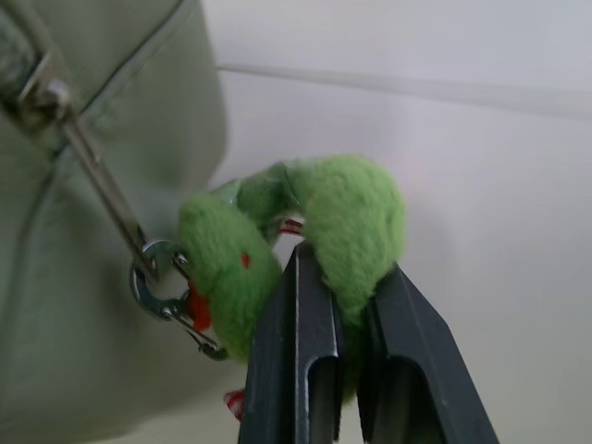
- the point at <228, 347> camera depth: 8.0 cm
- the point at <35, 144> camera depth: 6.7 cm
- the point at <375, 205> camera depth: 7.2 cm
